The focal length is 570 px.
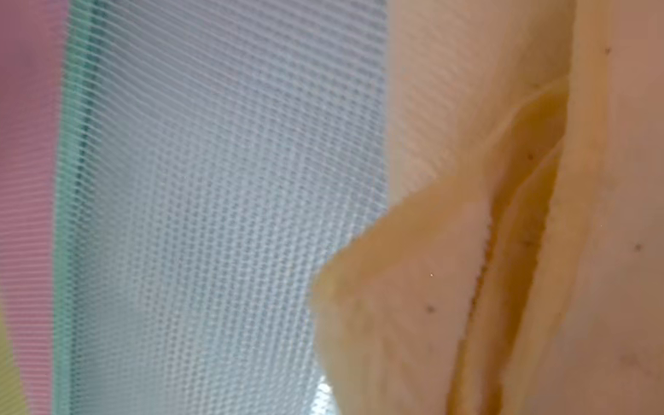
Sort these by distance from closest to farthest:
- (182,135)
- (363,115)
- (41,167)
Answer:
(363,115) < (182,135) < (41,167)

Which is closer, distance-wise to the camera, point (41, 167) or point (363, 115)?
point (363, 115)

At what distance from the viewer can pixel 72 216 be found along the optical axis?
26.8cm

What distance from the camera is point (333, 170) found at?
0.606 ft

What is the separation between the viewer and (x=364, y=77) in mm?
172

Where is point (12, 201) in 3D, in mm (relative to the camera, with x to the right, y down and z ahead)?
(-129, -1, 293)

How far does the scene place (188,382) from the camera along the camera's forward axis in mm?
243

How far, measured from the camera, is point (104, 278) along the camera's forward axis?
262 millimetres

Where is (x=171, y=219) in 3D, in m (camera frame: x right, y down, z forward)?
(-0.054, 0.004, 0.232)

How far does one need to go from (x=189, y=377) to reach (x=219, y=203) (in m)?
0.069

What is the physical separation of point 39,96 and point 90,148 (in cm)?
3.3

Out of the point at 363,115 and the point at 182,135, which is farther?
the point at 182,135

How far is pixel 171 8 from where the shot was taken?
21.4 cm

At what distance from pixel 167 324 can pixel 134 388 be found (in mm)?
38

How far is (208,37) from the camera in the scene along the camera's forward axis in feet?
0.677

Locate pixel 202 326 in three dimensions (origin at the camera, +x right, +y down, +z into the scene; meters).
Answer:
(-0.044, 0.041, 0.232)

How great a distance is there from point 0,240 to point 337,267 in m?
0.262

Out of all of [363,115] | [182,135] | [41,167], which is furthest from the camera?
[41,167]

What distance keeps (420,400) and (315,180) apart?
0.116 meters

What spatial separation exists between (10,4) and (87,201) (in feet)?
0.251

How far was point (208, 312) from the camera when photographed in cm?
22.9

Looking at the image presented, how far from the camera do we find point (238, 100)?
0.203m
